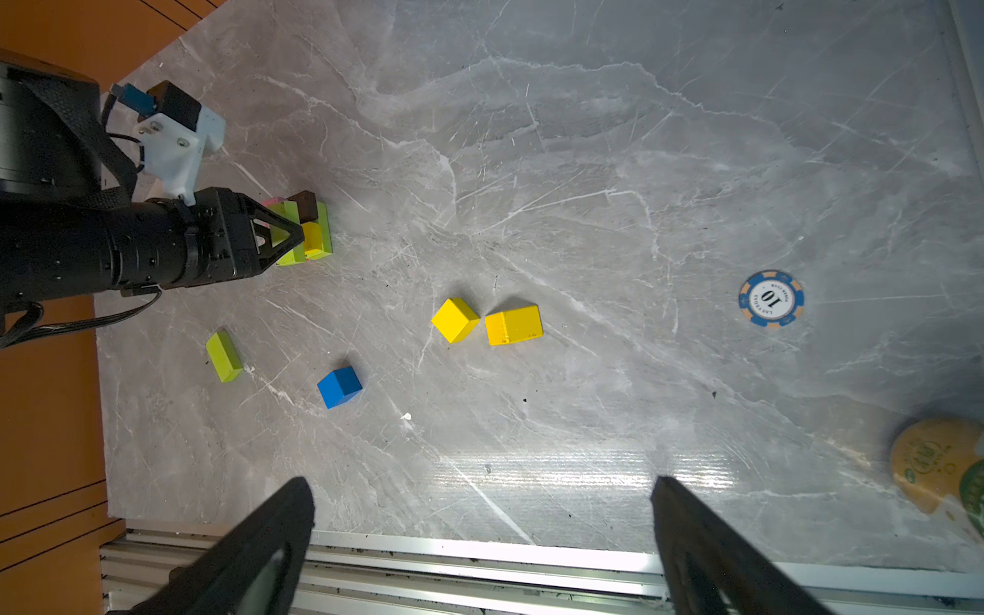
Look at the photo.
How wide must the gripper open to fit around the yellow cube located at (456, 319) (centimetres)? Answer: The yellow cube located at (456, 319) is approximately 3.5cm in width.
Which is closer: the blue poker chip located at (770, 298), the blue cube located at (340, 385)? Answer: Of the blue poker chip located at (770, 298) and the blue cube located at (340, 385), the lower depth value goes to the blue poker chip.
